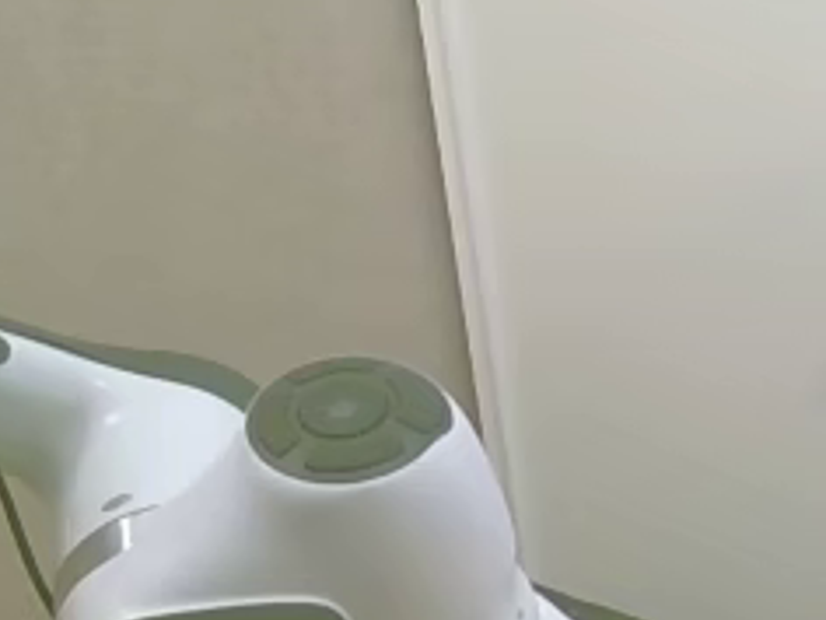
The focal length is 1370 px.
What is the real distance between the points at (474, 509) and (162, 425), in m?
0.140
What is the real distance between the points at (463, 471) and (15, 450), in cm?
19.2
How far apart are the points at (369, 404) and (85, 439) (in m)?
0.137
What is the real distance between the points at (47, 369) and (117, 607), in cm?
11.2
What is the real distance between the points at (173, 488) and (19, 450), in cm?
7.6
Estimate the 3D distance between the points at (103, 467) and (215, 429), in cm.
4.6
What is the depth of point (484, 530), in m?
0.502
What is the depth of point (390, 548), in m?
0.478
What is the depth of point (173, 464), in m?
0.525
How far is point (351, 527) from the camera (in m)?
0.469
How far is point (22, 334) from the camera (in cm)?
53.4
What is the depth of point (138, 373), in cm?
55.8
